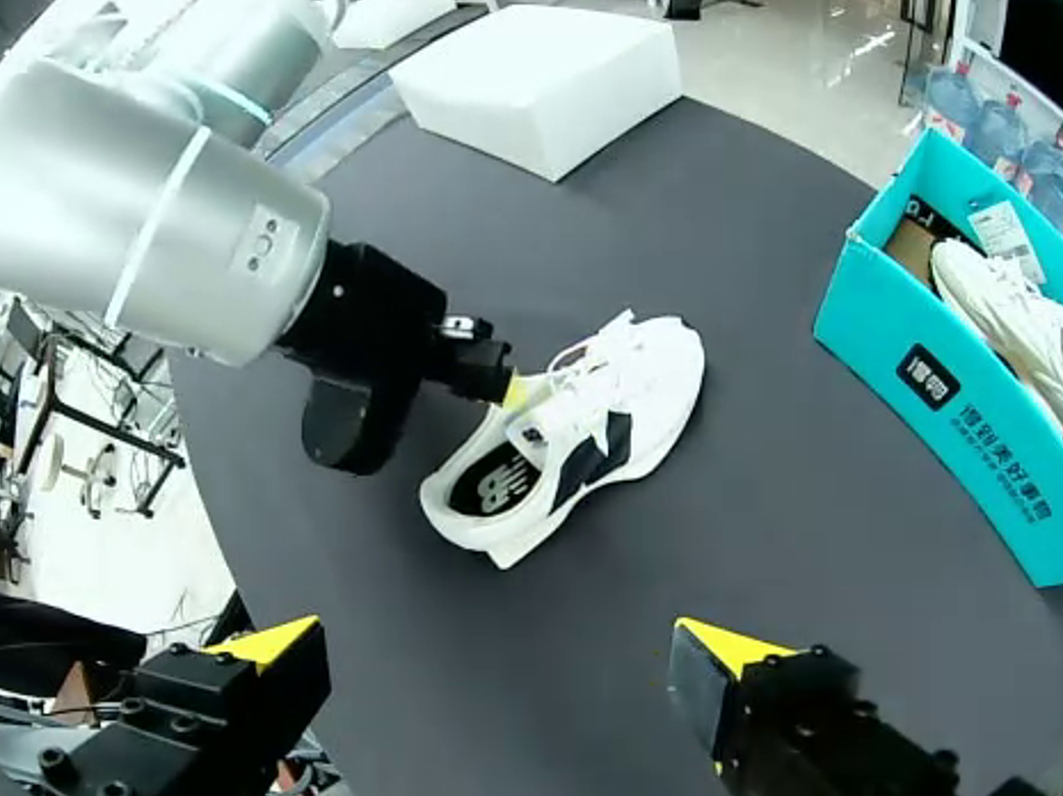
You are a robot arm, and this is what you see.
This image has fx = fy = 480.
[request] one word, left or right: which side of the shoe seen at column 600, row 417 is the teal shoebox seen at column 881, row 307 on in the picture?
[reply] right
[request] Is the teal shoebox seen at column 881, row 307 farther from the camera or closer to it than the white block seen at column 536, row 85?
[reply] closer
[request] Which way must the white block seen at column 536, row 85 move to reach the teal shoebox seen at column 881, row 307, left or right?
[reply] right
